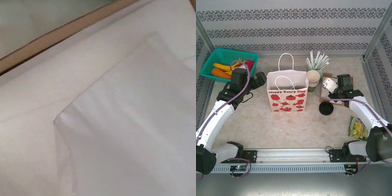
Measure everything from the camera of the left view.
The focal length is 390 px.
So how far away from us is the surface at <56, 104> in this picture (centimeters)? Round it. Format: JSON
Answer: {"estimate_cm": 21}
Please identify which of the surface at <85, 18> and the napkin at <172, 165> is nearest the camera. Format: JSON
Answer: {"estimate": "surface at <85, 18>"}
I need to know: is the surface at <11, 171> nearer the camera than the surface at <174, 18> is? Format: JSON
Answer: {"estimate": true}
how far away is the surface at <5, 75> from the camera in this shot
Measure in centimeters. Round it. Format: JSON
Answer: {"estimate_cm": 20}
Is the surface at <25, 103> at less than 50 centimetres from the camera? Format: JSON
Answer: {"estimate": true}
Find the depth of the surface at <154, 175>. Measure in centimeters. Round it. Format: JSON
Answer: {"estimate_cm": 22}
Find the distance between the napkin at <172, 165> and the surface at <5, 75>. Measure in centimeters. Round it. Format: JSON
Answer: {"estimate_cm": 11}
